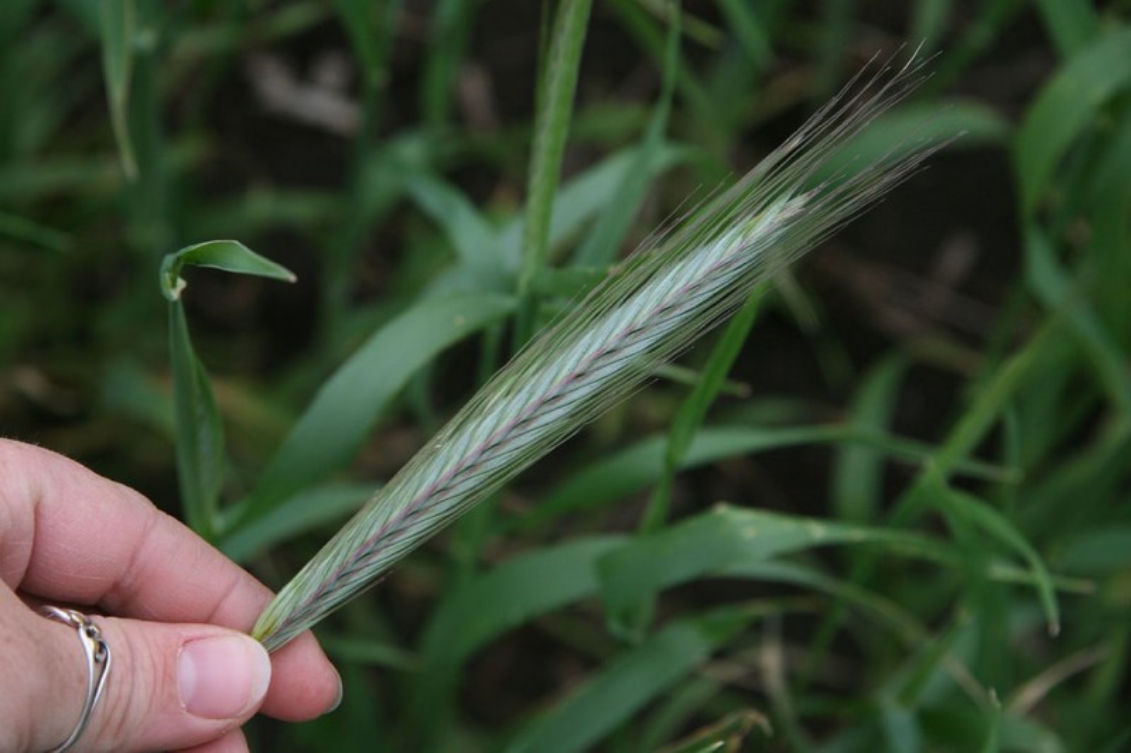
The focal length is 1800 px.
How far would I have to move to get from the green grass blade seen at [708, 451] to the grass leaf seen at [366, 392] in a straight line?
Answer: about 0.087 m
Which of these is closer to the viewer: the point at [707, 283] or the grass leaf seen at [366, 392]?
Answer: the point at [707, 283]
Where along the depth axis is the green grass blade seen at [708, 451], counting from the camera?
Answer: about 0.422 m
Is the point at [151, 236] in excess of 1 m from the lens? Answer yes or no.
Answer: no
From the camera, how far is the point at [1072, 91]?
Answer: about 0.448 m
How far is the point at [727, 235] from where the picture was taken?
Answer: about 0.325 m
